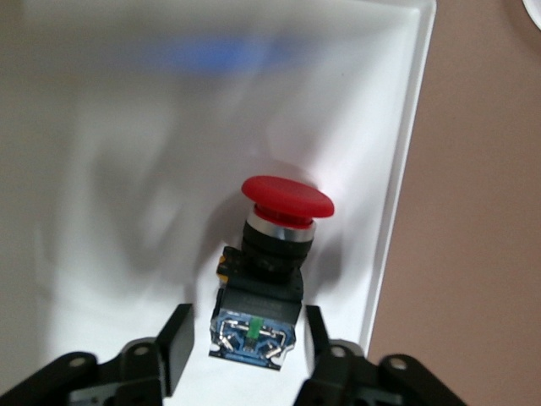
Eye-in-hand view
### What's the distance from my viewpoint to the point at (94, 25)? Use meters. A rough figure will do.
That's 0.16 m.

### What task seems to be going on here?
The gripper seems to be about to pick up a red push-button switch from a white tray.

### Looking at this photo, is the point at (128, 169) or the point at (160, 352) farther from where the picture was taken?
The point at (128, 169).

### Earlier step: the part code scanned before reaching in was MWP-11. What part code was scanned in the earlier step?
MWP-11

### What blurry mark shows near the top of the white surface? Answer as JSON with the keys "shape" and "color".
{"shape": "streak", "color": "blue"}

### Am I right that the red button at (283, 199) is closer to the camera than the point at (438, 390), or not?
No

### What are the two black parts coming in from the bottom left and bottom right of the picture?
gripper fingers

